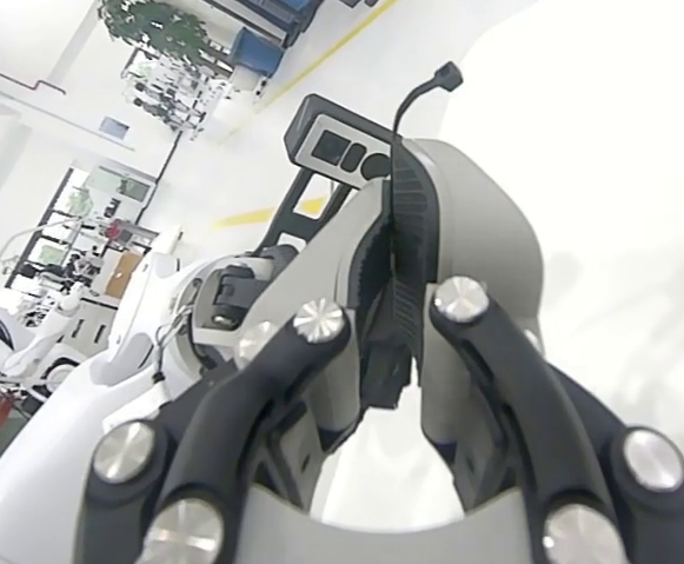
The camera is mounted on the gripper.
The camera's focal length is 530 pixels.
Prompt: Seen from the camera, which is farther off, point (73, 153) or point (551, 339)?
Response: Point (73, 153) is more distant.

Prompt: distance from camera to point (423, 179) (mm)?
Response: It's 107 millimetres away.

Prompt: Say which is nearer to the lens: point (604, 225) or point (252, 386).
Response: It's point (252, 386).

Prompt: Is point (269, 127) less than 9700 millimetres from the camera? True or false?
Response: True.

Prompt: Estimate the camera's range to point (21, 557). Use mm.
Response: Roughly 326 millimetres from the viewpoint.

